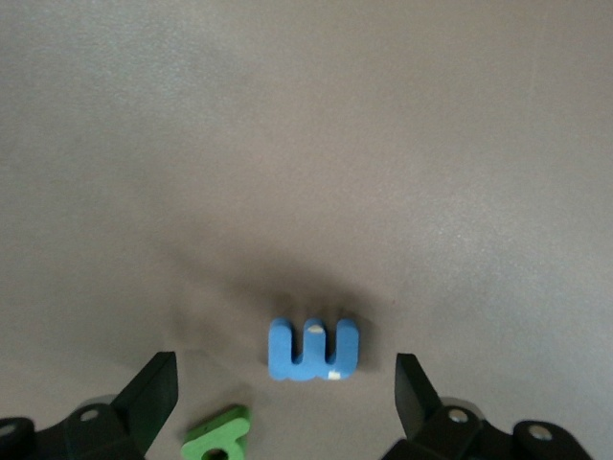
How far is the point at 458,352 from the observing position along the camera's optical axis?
6.38 inches

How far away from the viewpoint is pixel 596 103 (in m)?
0.146

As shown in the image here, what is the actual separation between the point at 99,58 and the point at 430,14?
124 mm

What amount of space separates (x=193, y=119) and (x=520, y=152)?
12.9 centimetres

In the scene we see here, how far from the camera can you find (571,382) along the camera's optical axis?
0.167 meters

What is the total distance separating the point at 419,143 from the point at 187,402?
0.146 meters

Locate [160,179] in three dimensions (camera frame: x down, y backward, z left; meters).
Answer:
(-0.021, -0.143, 0.058)

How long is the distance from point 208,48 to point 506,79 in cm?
11.4

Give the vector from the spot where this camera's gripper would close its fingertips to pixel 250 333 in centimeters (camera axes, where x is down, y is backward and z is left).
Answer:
(-2.1, 0.8, 1.5)

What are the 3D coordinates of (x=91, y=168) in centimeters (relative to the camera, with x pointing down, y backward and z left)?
(-2.5, -14.1, 8.4)

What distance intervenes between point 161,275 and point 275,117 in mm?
78

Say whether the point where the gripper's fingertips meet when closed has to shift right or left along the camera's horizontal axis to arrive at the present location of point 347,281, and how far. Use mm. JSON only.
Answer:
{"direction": "right", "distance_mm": 26}

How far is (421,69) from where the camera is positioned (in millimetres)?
141

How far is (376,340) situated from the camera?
159 millimetres

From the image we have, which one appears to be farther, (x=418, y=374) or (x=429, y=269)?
(x=429, y=269)

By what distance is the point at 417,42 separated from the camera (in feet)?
0.457

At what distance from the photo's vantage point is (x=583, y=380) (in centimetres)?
16.7

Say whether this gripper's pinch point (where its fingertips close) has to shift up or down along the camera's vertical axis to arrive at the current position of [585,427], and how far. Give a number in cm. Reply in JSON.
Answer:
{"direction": "down", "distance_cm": 2.8}

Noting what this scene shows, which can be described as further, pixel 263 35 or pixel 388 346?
pixel 388 346

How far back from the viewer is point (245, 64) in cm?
13.8

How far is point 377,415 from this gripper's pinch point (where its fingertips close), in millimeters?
45

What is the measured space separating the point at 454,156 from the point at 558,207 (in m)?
0.050

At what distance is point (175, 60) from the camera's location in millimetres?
136

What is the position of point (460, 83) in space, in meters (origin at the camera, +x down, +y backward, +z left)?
(-0.058, -0.143, -0.058)

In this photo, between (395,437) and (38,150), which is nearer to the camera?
(38,150)
